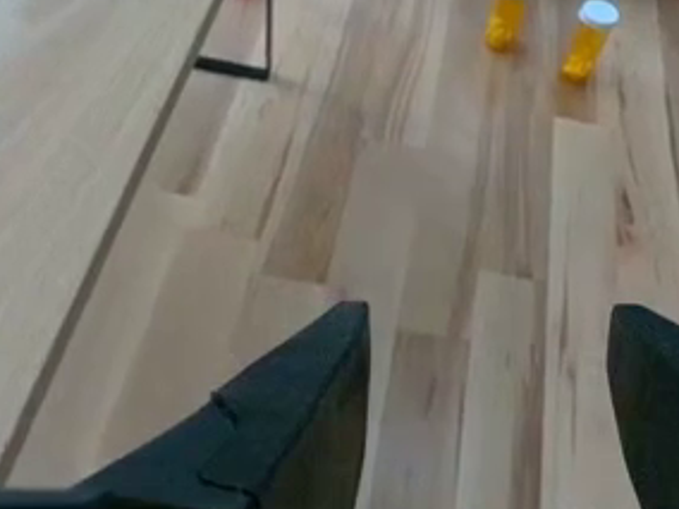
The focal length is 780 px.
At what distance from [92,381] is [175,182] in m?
0.134

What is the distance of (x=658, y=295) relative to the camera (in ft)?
1.547

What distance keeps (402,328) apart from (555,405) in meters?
0.097

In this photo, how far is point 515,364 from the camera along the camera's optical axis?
1.448 ft

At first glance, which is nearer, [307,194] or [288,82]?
[307,194]

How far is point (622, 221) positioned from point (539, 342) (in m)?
0.116

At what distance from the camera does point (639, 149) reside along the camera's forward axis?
1.759ft

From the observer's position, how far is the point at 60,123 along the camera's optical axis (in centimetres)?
32.7

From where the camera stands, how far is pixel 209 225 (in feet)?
1.576

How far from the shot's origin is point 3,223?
302 mm

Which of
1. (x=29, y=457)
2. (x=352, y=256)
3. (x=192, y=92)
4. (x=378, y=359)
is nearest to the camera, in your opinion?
(x=29, y=457)

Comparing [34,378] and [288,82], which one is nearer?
[34,378]

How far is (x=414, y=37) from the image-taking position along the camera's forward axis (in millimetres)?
584

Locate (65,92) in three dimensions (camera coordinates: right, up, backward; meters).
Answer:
(-0.113, 0.068, -0.336)

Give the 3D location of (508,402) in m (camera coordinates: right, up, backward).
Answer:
(0.095, -0.082, -0.429)

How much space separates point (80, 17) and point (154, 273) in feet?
0.512

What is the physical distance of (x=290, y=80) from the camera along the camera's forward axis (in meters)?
0.550

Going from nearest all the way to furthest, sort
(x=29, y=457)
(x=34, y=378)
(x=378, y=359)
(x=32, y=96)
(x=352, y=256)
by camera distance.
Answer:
(x=34, y=378), (x=32, y=96), (x=29, y=457), (x=378, y=359), (x=352, y=256)

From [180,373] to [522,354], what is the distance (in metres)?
0.190

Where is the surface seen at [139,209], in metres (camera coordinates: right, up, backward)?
(-0.119, 0.028, -0.484)

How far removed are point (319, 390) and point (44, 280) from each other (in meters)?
0.236

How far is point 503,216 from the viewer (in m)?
0.497
